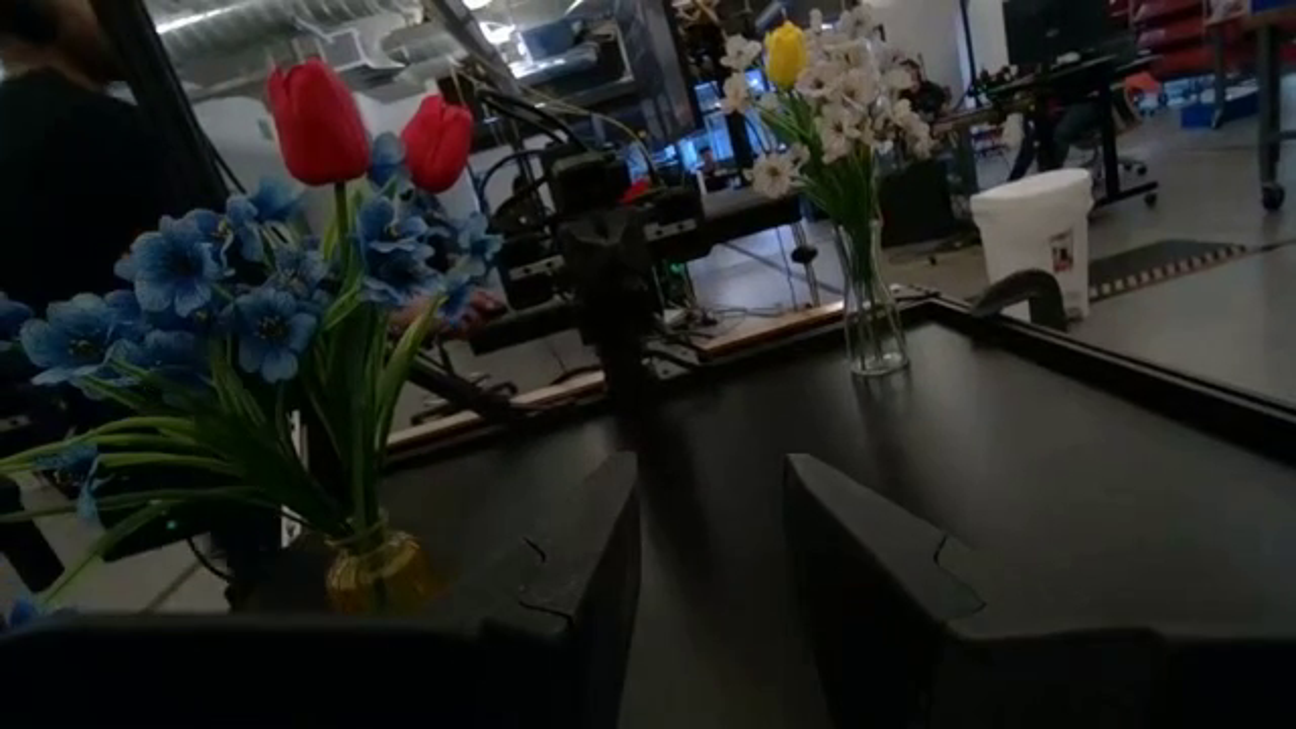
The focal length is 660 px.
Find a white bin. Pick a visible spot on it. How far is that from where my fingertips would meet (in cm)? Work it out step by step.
Where the fingertips would meet: pixel (717, 479), depth ≈ 10.9 cm
White bin: pixel (1027, 213), depth ≈ 260.4 cm
Forward = object depth − fingertip depth = 260.4 − 10.9 = 249.5 cm
Right of the fingertips ≈ 148.3 cm
Down from the fingertips ≈ -63.2 cm
Straight-line distance = √(forward² + right² + down²) = √(249.5² + 148.3² + (-63.2)²) = 297.0 cm
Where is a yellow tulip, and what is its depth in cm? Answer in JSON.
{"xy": [784, 39], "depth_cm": 52.2}
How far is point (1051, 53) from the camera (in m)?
4.049
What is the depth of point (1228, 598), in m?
0.285
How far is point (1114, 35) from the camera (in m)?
3.945
